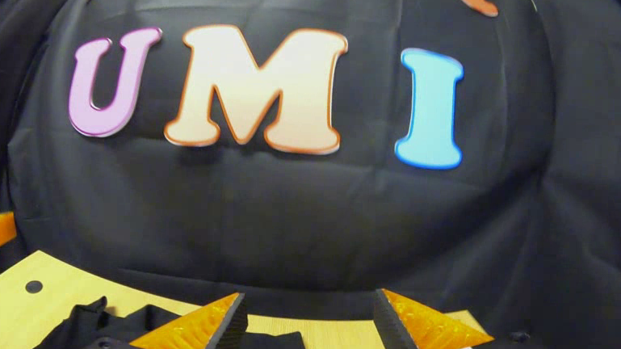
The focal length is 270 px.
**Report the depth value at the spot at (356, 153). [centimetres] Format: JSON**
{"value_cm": 53.1}

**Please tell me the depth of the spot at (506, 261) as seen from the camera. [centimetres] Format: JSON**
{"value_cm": 61.8}

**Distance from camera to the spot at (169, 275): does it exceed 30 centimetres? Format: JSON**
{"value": true}

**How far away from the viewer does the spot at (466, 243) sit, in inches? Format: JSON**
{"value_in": 23.5}

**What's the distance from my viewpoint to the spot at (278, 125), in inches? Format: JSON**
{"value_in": 20.1}

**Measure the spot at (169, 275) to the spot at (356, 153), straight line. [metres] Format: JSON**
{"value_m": 0.536}

